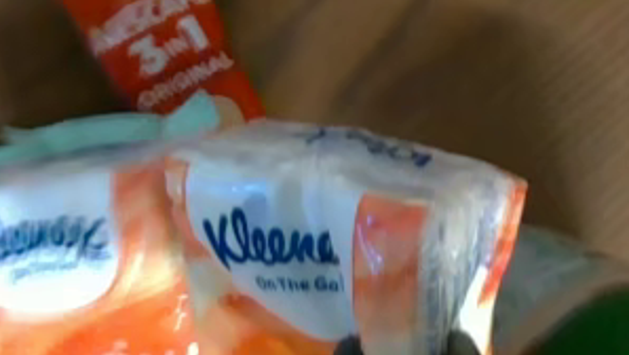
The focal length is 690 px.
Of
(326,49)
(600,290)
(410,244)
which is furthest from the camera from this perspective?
(326,49)

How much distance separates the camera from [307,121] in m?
0.194

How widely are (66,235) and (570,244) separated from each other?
0.415ft

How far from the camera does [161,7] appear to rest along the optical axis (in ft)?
0.556

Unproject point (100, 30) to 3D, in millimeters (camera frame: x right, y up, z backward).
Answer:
(-50, 35, -168)

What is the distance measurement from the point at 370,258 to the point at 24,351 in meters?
0.080

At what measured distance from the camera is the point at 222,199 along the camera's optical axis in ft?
0.344

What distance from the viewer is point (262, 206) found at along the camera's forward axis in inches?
3.97

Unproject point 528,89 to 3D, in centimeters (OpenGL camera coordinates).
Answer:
(6.7, 2.7, -20.6)

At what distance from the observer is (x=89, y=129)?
6.45 inches

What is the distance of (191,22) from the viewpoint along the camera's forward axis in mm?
170

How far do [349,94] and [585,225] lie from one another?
9.1 cm

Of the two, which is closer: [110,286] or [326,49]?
[110,286]

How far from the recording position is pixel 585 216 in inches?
8.55

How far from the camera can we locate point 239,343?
0.113 metres

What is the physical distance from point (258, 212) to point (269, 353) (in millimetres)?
24

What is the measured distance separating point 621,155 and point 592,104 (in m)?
0.021

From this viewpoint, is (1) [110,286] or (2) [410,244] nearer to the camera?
(2) [410,244]

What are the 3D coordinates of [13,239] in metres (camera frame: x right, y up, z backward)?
(-0.052, -0.011, -0.127)

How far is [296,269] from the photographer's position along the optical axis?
101 millimetres

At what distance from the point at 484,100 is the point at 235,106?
7.8 centimetres

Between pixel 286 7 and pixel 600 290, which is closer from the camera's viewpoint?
pixel 600 290

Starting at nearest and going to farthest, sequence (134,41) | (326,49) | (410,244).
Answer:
(410,244), (134,41), (326,49)
